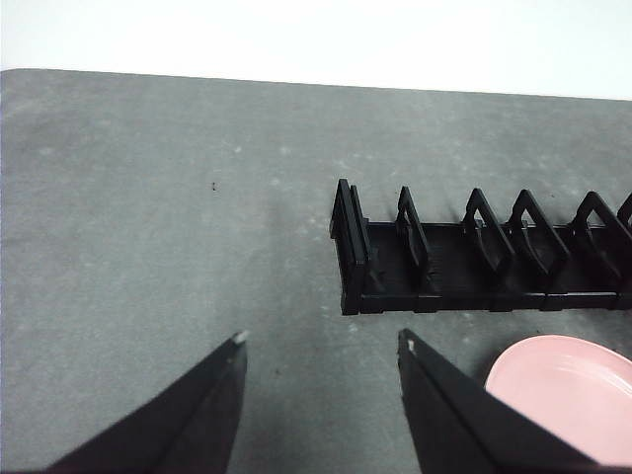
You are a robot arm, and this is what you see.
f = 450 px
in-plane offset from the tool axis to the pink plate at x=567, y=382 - 22.3 cm right; 19.9 cm down
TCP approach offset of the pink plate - 23.7 cm
